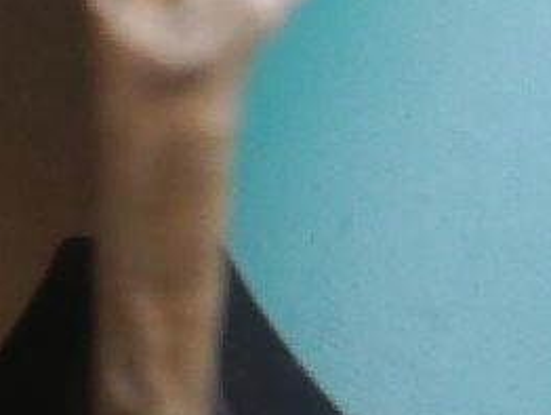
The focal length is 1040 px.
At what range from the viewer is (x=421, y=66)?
258 mm

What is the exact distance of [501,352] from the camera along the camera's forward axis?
23.2cm

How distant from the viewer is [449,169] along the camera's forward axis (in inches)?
9.74

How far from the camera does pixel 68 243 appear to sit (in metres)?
0.119

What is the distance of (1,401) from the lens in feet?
0.281

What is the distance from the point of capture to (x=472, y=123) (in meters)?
0.252

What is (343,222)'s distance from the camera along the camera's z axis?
0.794 ft

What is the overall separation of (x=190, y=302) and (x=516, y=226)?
0.494 feet

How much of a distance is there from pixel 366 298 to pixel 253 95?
0.181ft

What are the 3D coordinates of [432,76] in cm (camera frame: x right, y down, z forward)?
(3.8, -3.2, 25.7)

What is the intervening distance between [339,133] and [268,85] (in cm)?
2.1

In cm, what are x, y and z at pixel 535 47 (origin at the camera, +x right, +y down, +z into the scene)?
(6.2, -3.9, 26.0)

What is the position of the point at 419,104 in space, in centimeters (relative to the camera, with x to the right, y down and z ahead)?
(3.4, -2.5, 25.4)

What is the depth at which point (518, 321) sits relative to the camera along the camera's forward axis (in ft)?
0.770

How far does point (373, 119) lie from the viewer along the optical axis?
25.2 cm

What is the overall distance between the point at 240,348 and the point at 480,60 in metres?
0.176
